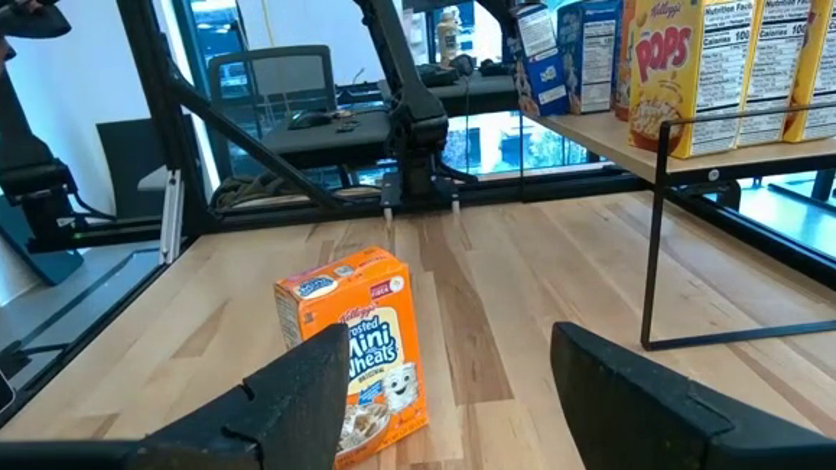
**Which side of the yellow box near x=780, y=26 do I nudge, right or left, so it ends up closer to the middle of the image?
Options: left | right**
right

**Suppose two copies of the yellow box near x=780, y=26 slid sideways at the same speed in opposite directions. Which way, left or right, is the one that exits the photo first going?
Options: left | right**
right

